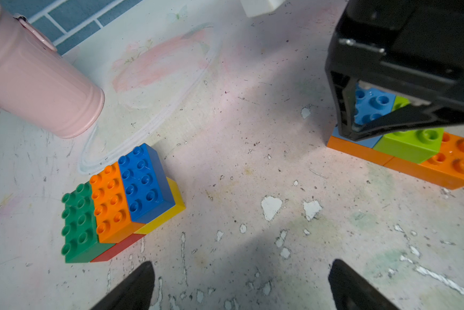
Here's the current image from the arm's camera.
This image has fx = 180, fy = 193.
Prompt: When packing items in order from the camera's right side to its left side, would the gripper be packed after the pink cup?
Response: no

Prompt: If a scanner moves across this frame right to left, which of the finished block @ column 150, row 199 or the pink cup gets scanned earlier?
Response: the finished block

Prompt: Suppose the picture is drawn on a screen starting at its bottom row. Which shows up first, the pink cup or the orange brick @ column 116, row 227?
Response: the orange brick

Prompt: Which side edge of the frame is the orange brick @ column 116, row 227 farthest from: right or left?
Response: right

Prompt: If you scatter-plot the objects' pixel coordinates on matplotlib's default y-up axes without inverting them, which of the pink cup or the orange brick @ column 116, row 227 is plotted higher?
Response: the orange brick

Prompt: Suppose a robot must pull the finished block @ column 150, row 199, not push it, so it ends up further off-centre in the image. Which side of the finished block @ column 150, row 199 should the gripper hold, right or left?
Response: left

